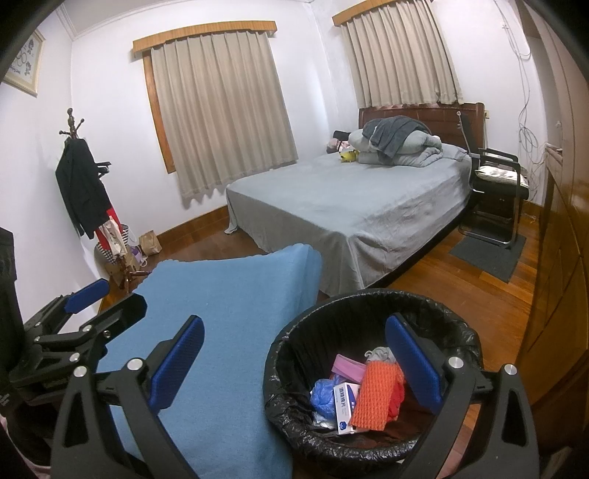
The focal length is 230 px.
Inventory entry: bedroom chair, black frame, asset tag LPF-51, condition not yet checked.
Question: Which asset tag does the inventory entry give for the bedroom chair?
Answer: The bedroom chair's asset tag is LPF-51.

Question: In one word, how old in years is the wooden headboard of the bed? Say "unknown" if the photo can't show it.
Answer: Unknown

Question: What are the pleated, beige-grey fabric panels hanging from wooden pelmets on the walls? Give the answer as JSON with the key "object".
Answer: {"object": "curtains"}

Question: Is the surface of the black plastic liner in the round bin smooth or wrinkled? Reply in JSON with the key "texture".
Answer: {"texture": "wrinkled"}

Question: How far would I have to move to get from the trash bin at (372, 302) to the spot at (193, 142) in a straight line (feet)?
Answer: Approximately 8.4 feet.

